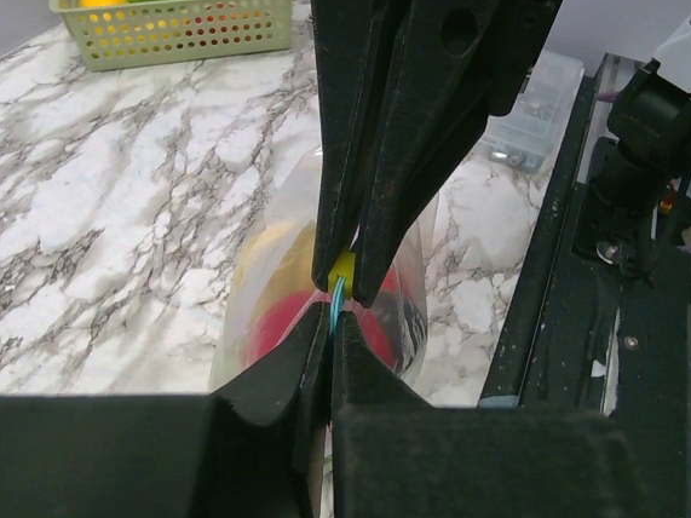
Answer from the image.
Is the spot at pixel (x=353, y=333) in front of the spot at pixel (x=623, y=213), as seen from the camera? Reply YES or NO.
YES
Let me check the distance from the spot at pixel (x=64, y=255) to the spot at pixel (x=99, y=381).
~13.9 cm
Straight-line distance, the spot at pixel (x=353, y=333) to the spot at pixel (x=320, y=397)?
~3.6 cm
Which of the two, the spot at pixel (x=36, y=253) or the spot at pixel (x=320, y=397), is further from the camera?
The spot at pixel (x=36, y=253)
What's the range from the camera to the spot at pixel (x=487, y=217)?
~48.9 cm
